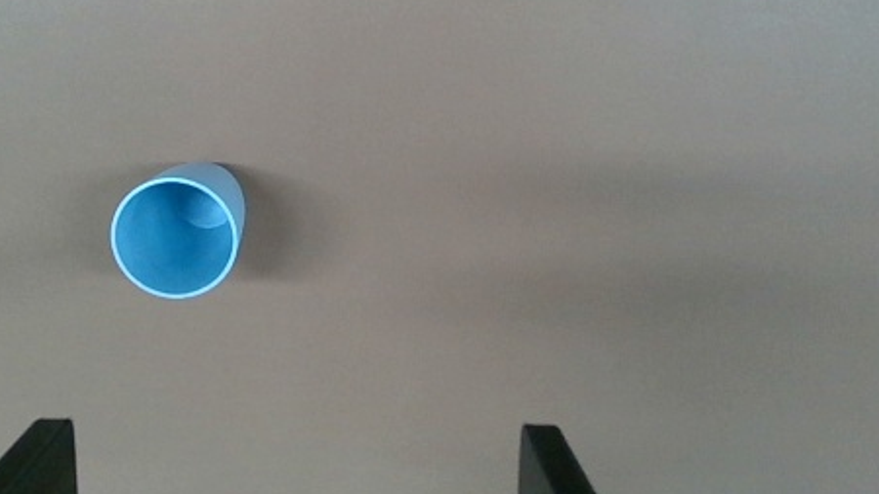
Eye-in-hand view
1. What is the fingertip distance to the light blue cup? In mm, please. No need to be exact.
406
